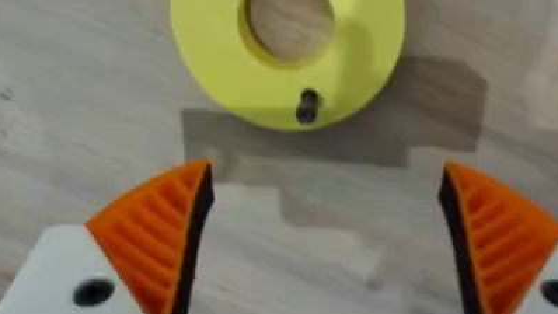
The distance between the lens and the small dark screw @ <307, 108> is 19.8 centimeters.
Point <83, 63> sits 23.4 centimeters from the camera.
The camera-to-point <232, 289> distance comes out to 28.8 centimeters.
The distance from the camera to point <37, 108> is 24.9 centimeters.
